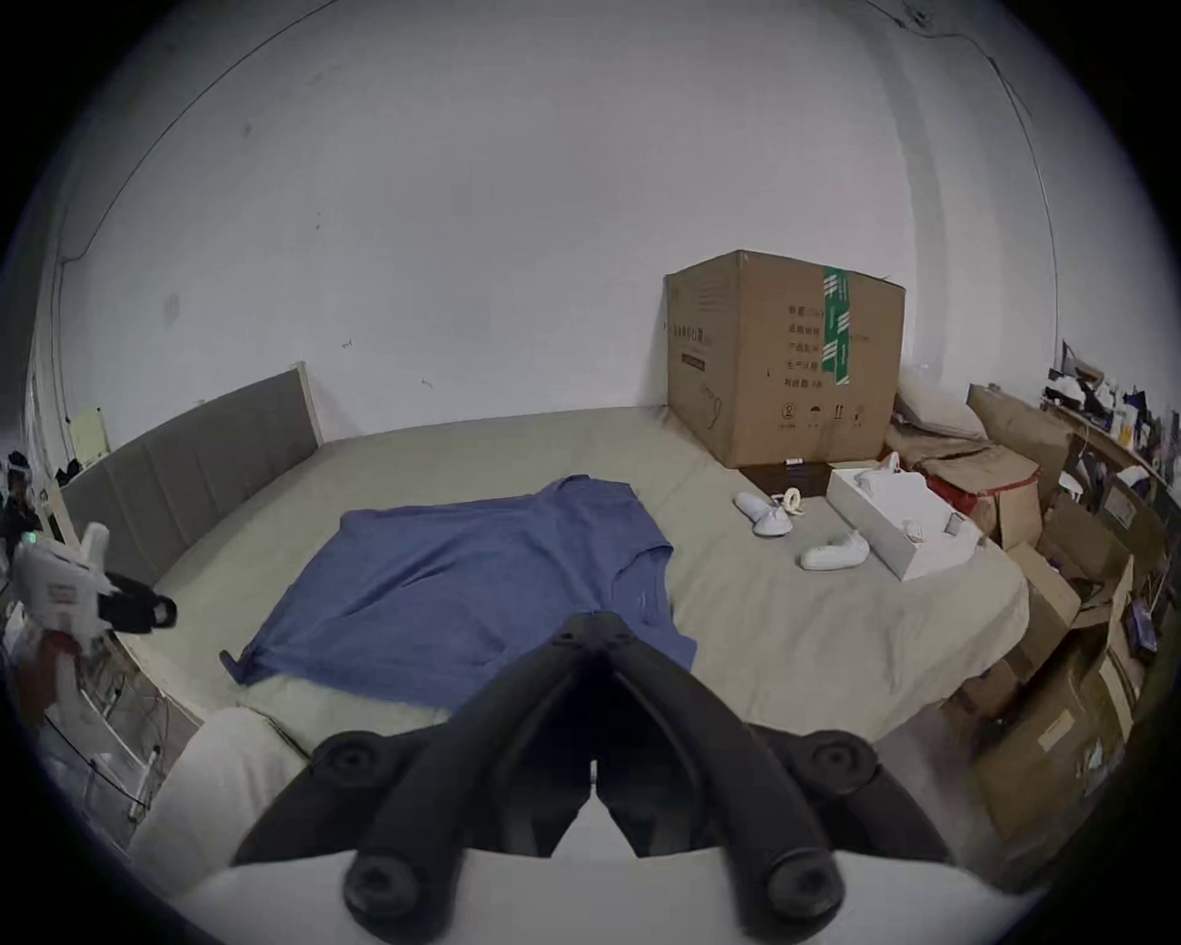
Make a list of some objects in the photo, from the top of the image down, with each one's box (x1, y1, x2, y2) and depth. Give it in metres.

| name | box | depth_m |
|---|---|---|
| large cardboard box | [666, 250, 904, 468] | 0.679 |
| blue shirt | [221, 476, 696, 709] | 0.426 |

